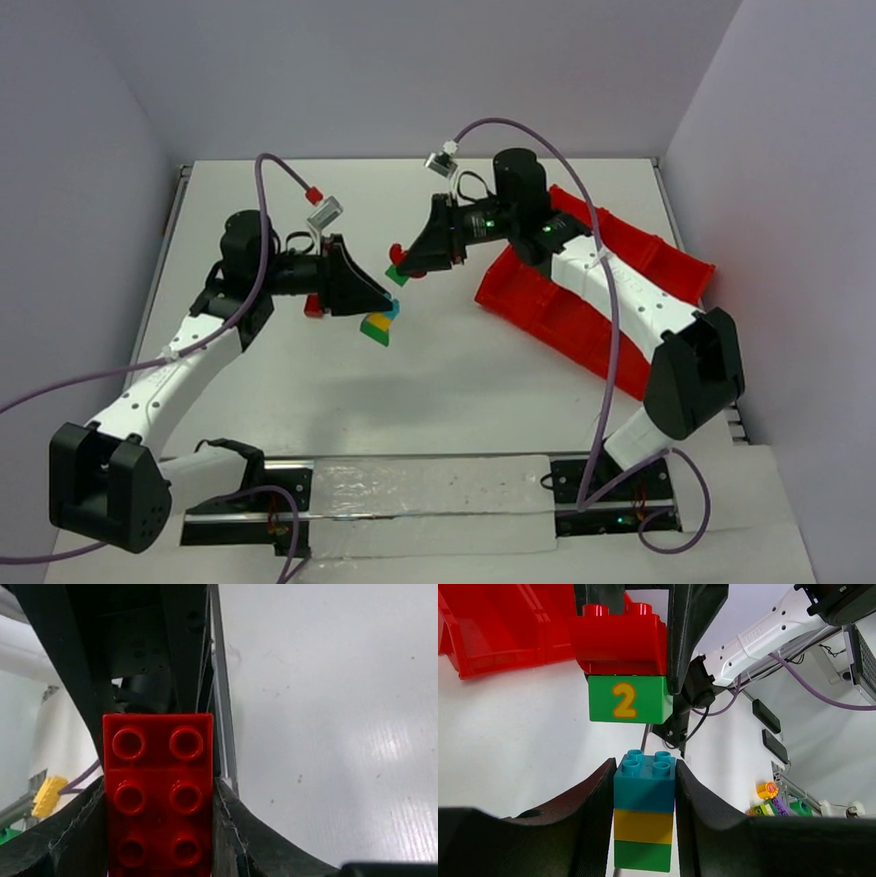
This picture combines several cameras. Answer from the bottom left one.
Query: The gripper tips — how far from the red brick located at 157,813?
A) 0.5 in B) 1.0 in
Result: B
